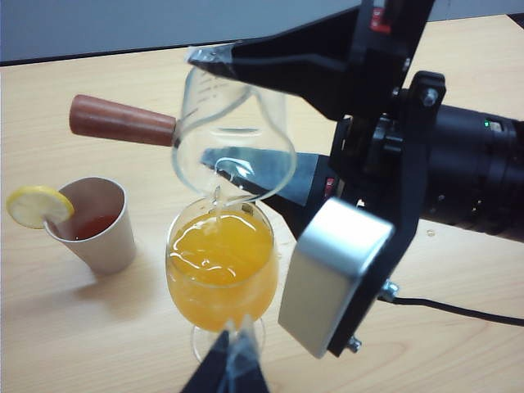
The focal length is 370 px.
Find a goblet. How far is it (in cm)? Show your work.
Location: (219, 269)
Edges: (165, 265), (277, 265)
Span in pixels = 277 - 165 = 112 px
Real span: about 7.0 cm
Distance = focal length * real span / span in pixels = 370 * 7.0 / 112 = 23.1 cm
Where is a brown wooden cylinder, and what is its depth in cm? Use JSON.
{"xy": [123, 121], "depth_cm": 17.1}
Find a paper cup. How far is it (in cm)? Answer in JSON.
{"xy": [95, 226], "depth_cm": 41.3}
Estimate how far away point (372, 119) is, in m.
0.150
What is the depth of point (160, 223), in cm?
45.9
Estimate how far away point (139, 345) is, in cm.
37.5
